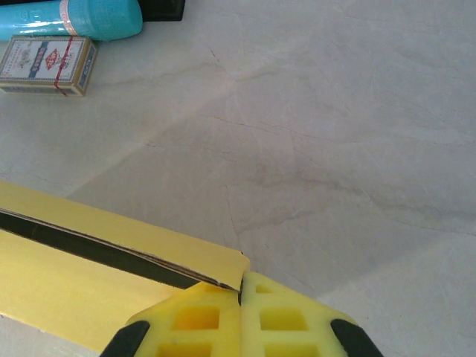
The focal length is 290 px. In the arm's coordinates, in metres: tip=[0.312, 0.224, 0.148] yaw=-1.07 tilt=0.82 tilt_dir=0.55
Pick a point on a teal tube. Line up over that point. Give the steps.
Teal tube: pixel (74, 19)
Going straight down, the gripper lands at: (249, 290)
Gap right in the picture ~ -0.163 m
Gap up in the picture ~ 0.249 m
Picture right, in the arm's axes = (cos(yaw), sin(yaw)) = (cos(-1.07), sin(-1.07)) = (0.480, -0.877)
Picture up, in the arm's axes = (-sin(yaw), cos(yaw)) = (0.877, 0.480)
Move = gap right * picture right + gap up * picture up = -0.163 * (0.480, -0.877) + 0.249 * (0.877, 0.480) = (0.140, 0.262) m
Target = tip + move = (0.312, 0.224) + (0.140, 0.262) = (0.452, 0.486) m
Distance to move = sqrt(0.140**2 + 0.262**2) = 0.297 m
Lined up to begin with (within 0.02 m)? 0.297 >= 0.02, so no
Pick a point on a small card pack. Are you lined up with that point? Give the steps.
Small card pack: pixel (49, 63)
Going straight down, the gripper lands at: (249, 290)
Gap right in the picture ~ -0.192 m
Gap up in the picture ~ 0.211 m
Picture right, in the arm's axes = (cos(yaw), sin(yaw)) = (cos(-1.07), sin(-1.07)) = (0.480, -0.877)
Picture up, in the arm's axes = (-sin(yaw), cos(yaw)) = (0.877, 0.480)
Move = gap right * picture right + gap up * picture up = -0.192 * (0.480, -0.877) + 0.211 * (0.877, 0.480) = (0.093, 0.270) m
Target = tip + move = (0.312, 0.224) + (0.093, 0.270) = (0.405, 0.494) m
Distance to move = sqrt(0.093**2 + 0.270**2) = 0.286 m
Lined up (within 0.02 m)? 0.286 >= 0.02, so no
